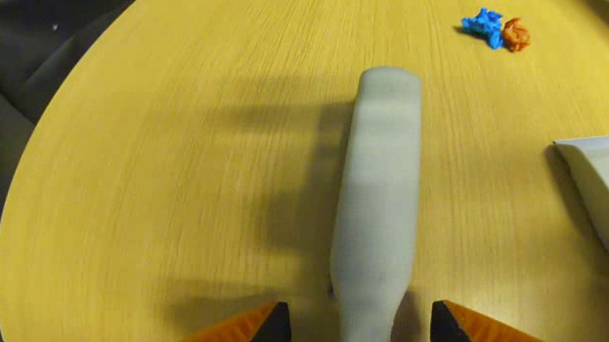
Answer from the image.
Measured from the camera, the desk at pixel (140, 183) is 21.1 centimetres away.
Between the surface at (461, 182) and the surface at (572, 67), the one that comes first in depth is the surface at (461, 182).
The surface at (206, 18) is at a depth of 30.9 centimetres.
